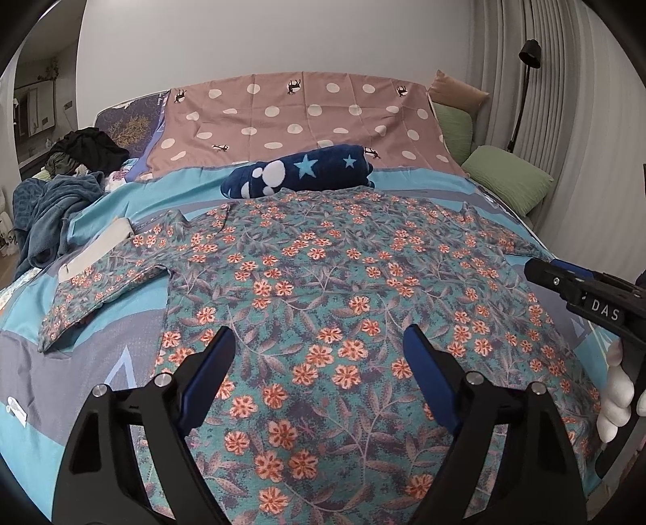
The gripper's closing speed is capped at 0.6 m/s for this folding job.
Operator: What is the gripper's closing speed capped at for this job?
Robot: It is capped at 0.6 m/s.
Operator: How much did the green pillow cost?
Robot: The photo can't tell.
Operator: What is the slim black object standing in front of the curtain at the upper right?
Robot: It is a black lamp.
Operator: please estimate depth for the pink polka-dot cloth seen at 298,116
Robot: Approx. 100.4 cm
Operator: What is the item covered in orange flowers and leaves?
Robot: It is a short-sleeved floral garment spread out on the bed.
